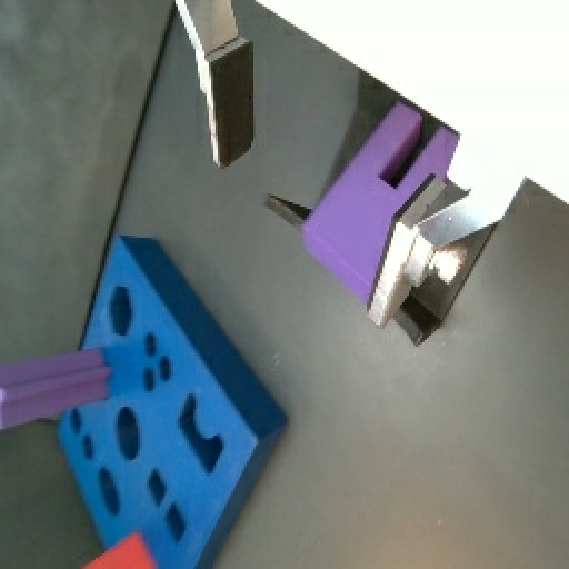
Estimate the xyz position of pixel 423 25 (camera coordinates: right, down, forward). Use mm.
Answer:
(28, -38, 67)

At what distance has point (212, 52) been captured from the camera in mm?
136

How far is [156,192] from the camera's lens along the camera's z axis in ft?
1.353

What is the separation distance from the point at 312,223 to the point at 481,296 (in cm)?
12.4

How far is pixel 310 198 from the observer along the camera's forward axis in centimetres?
30.4

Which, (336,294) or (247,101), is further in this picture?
(336,294)

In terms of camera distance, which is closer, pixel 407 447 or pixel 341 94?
pixel 407 447

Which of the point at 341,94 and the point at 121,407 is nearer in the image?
the point at 341,94

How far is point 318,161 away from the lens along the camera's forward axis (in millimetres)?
299

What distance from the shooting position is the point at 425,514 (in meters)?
0.255

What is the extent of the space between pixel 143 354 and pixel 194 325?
0.061 metres

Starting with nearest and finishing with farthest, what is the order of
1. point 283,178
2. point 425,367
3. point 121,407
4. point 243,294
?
1. point 425,367
2. point 283,178
3. point 243,294
4. point 121,407

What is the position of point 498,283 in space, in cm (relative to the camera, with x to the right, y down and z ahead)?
(14.7, -0.2, 22.9)

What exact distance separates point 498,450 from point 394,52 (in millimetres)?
232

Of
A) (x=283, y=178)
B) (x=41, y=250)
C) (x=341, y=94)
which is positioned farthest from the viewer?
(x=41, y=250)

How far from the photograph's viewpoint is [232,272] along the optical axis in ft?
1.154

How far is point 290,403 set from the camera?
0.317 meters

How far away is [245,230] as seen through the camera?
34.2 cm

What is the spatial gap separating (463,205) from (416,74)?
0.117ft

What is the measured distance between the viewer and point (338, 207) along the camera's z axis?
21.5 centimetres

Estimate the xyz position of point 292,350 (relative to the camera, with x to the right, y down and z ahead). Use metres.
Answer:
(0.013, 0.043, 0.316)

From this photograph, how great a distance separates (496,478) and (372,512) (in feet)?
0.306

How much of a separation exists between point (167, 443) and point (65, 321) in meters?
0.255
